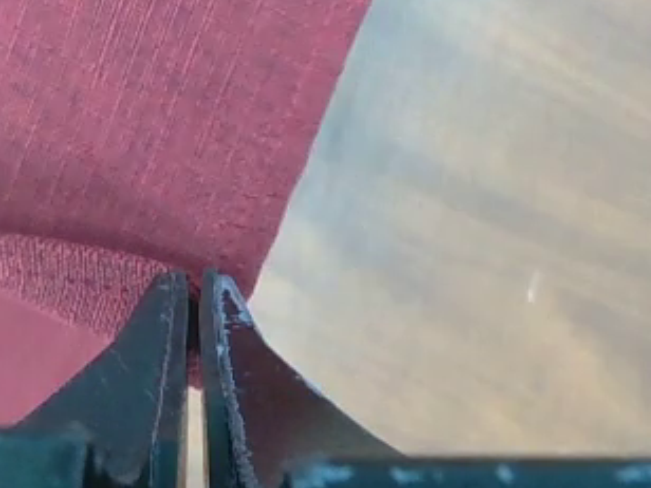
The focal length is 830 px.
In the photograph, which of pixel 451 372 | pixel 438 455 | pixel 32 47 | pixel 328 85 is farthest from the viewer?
pixel 451 372

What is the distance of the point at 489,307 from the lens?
28.1 centimetres

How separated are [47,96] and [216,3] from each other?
49 mm

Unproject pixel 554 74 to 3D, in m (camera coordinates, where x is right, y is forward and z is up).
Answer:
(0.065, 0.246, 0.049)

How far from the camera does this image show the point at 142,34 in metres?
0.206

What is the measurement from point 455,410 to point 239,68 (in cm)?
14.9

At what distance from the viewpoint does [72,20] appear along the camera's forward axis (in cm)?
20.2

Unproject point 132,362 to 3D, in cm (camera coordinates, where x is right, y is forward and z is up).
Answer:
(-2.3, 9.8, -1.4)

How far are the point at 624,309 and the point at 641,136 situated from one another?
0.061m

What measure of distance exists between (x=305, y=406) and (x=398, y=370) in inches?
7.88

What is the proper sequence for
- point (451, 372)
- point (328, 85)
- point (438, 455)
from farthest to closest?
point (451, 372) → point (328, 85) → point (438, 455)

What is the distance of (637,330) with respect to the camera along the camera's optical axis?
11.65 inches

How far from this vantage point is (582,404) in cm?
30.8

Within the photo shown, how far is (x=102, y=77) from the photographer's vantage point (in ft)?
0.672

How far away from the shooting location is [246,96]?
21.4 cm

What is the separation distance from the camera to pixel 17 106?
0.202 metres

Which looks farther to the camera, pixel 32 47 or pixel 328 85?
pixel 328 85

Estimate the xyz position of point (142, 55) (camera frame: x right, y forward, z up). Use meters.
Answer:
(-0.047, 0.206, 0.048)

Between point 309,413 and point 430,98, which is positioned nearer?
point 309,413

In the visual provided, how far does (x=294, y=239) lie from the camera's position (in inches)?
10.06

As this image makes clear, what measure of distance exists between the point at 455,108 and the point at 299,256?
6.4 cm

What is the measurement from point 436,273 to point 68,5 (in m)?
0.139

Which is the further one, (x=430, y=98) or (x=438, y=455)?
(x=430, y=98)
